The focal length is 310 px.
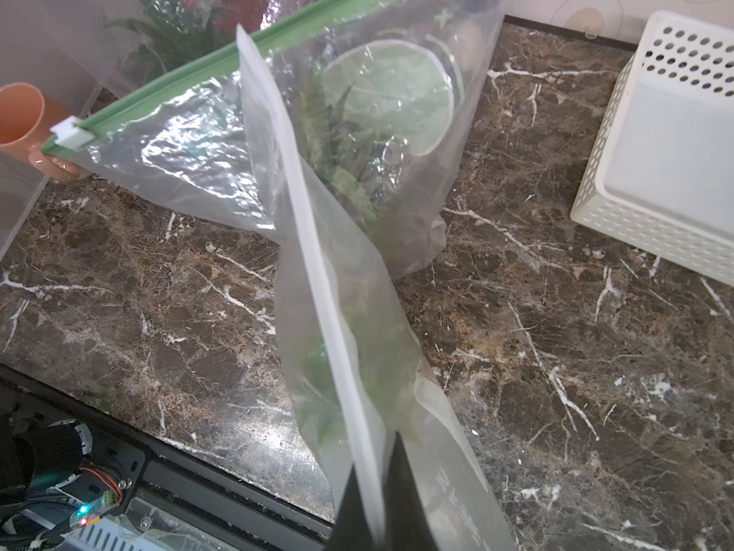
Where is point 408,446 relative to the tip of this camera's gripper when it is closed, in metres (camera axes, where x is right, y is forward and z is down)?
(0.031, 0.166, 0.086)

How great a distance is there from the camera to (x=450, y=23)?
15.9 centimetres

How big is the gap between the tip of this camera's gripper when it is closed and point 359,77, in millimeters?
162

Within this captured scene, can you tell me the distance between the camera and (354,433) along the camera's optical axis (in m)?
0.07

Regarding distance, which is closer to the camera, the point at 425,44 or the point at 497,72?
the point at 425,44

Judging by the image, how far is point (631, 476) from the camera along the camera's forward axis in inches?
13.13

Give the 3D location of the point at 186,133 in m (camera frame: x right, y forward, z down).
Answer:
(-0.095, 0.168, -0.070)

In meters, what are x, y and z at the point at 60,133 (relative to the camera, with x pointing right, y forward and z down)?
(-0.154, 0.162, -0.067)

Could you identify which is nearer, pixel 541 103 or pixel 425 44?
pixel 425 44

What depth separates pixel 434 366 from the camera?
38.1cm

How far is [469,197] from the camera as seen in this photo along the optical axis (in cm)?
42.4

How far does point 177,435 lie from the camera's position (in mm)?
399

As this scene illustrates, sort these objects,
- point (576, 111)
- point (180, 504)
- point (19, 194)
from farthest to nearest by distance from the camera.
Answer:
point (19, 194) > point (576, 111) > point (180, 504)

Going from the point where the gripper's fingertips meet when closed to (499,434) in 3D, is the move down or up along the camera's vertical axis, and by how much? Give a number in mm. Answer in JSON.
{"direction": "down", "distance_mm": 124}

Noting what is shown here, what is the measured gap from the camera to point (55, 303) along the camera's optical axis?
45.5 cm

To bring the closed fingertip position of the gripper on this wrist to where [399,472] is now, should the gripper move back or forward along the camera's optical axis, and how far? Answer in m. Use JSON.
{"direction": "back", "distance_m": 0.021}

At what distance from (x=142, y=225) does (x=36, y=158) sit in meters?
0.13

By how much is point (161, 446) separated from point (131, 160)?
36.5 cm

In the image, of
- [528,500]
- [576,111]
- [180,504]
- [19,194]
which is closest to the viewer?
[528,500]

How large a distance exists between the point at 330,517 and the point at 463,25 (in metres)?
0.44

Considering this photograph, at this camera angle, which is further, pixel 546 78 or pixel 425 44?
pixel 546 78

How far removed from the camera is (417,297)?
401 mm

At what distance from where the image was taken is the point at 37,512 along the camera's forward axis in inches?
14.77

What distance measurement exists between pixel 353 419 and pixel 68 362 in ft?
1.79

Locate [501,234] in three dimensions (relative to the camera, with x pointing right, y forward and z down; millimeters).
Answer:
(182, 408, -52)

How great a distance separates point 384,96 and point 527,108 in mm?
383

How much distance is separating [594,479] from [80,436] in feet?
1.98
